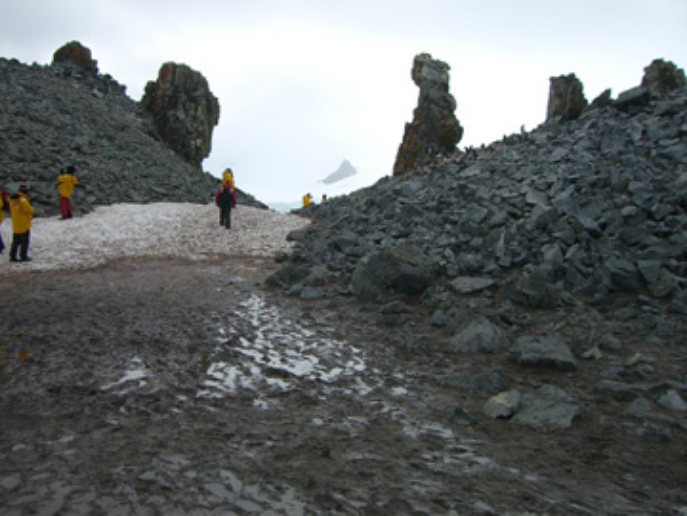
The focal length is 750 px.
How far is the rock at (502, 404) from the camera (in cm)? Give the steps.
Edge pixels: (483, 404), (519, 404)
Physical span ≈ 25.5 cm
Apparent span = 519 - 483 = 36 px
Distance from the camera = focal length × physical span / apparent span = 750 × 25.5 / 36 = 531.2 cm
